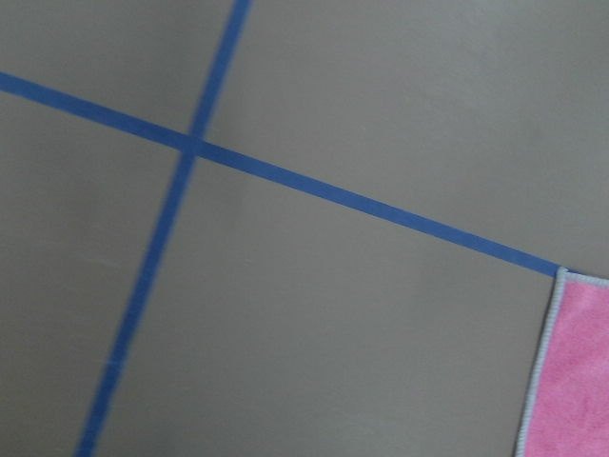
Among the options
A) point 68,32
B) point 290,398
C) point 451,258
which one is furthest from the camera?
point 451,258

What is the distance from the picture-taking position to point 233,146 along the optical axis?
277 millimetres

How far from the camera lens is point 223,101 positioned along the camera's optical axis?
0.900 feet

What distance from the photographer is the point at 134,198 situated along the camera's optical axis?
0.266 meters

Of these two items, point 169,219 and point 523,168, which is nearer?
point 169,219

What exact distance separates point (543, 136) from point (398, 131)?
115mm

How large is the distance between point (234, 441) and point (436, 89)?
0.271 m

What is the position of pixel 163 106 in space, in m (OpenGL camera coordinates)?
(-0.085, 0.075, -0.267)

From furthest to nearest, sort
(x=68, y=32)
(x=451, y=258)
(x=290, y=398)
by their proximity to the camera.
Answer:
(x=451, y=258) > (x=290, y=398) > (x=68, y=32)

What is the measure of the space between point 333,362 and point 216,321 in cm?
8.3

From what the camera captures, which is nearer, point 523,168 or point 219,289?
point 219,289

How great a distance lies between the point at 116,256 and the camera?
0.871 ft

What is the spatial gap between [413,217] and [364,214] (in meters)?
0.035

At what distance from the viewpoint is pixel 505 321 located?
0.323m

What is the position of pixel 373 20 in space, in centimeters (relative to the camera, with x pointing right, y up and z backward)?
(4.6, 13.9, -29.3)

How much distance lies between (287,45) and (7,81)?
16.4 centimetres

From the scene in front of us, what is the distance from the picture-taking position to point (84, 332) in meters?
0.263

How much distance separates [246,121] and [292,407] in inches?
7.41

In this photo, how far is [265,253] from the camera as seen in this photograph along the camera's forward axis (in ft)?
0.932

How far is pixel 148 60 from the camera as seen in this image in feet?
0.867

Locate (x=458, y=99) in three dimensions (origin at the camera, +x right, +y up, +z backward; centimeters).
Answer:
(10.7, 9.1, -30.8)

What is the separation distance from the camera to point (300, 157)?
0.286 metres

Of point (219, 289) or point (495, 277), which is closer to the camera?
point (219, 289)
